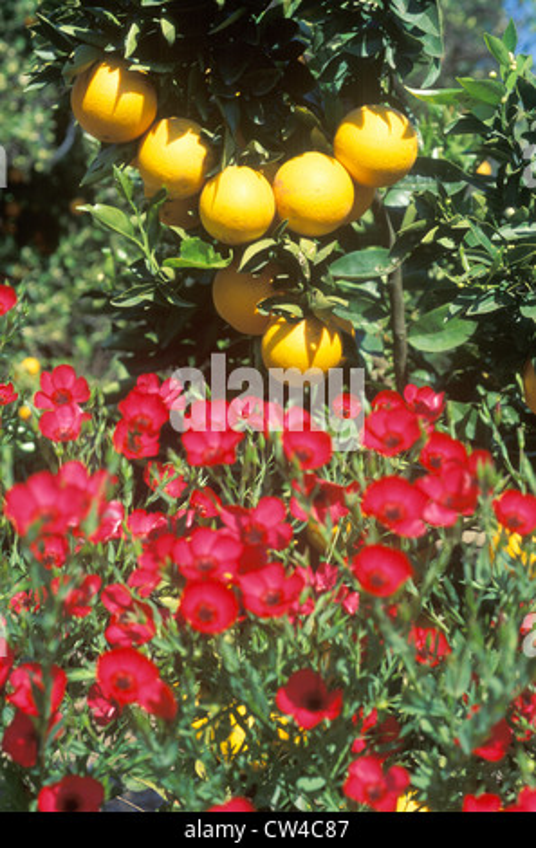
Edge to edge, how wide is the ripe orange at (114, 101)? (in centimeters) Tell me briefly.
=> 8 cm
Determine the physical width of the green leaf at (439, 331). (in centimeters) Tell me briefly.
=> About 4 cm.
What's the 3D distance the green leaf at (439, 331) to the ripe orange at (114, 101)? (in centimeters) Answer in a sentence.
=> My estimate is 37 cm.
i need the depth for the twig at (394, 296)
(in centimeters) Answer in a sentence.
=> The twig at (394, 296) sits about 130 cm away.
